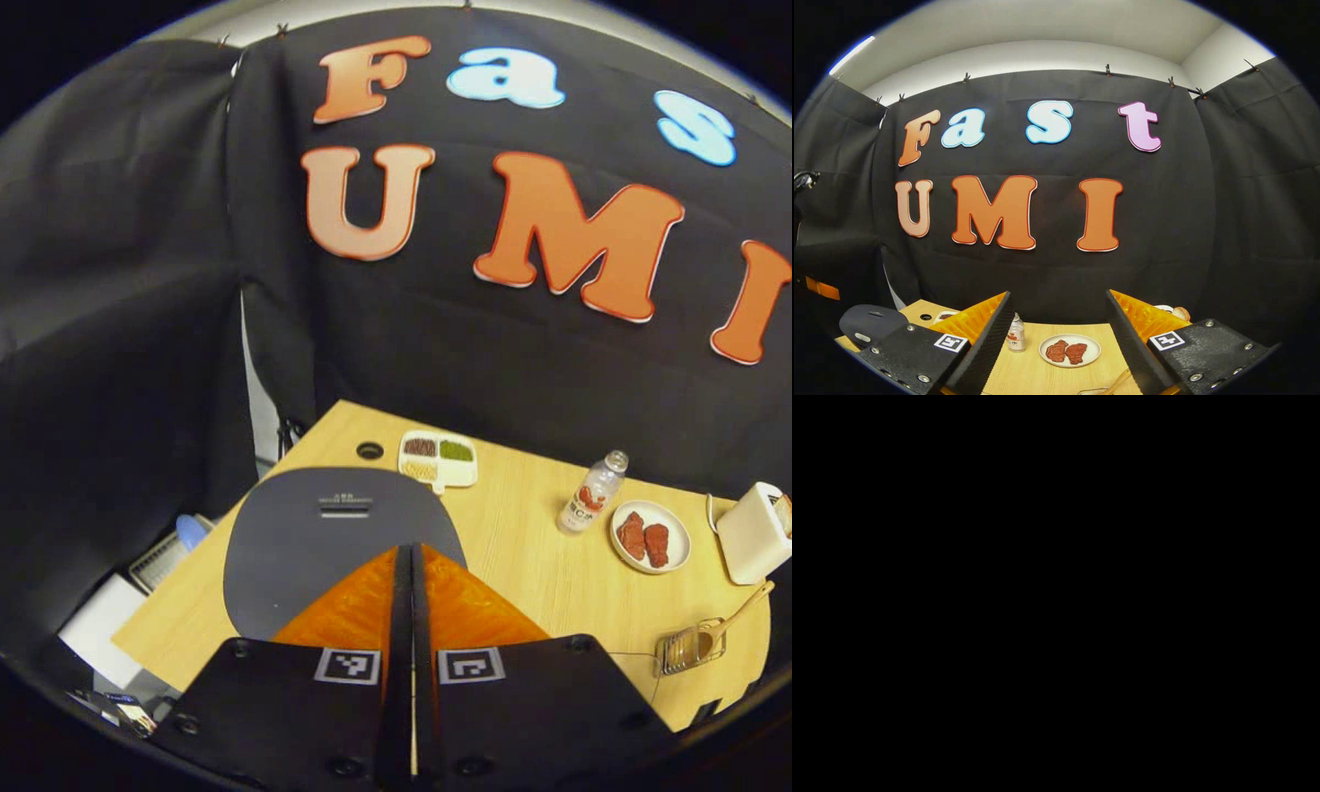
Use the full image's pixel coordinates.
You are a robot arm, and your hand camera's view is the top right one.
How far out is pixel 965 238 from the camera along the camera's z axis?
27.86 inches

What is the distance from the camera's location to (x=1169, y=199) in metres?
0.708

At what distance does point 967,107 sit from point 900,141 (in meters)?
0.432

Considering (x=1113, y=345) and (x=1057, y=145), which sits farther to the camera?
(x=1057, y=145)

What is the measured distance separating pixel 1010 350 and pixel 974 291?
14.37 inches

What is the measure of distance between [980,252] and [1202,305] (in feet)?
3.475

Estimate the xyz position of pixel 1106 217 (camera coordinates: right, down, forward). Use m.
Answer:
(0.185, 0.082, 0.711)

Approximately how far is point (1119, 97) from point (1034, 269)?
3.070 feet

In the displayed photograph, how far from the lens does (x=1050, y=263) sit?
0.697m

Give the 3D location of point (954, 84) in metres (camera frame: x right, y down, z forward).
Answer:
(-0.570, -0.727, 0.780)

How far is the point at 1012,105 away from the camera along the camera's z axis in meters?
0.763

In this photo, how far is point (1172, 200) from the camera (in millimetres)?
707

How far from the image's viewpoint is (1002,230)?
0.711 metres

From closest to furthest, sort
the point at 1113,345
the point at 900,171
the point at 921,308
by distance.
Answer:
the point at 1113,345 < the point at 921,308 < the point at 900,171

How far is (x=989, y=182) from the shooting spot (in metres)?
0.728

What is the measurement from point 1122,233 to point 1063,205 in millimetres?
260

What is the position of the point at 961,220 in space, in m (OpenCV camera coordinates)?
(-0.392, 0.102, 0.714)

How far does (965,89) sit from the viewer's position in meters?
0.774

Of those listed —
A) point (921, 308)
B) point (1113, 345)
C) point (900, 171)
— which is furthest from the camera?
point (900, 171)

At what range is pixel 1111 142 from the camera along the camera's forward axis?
739 mm

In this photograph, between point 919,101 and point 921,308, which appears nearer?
point 921,308

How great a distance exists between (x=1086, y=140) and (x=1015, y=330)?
0.800 meters
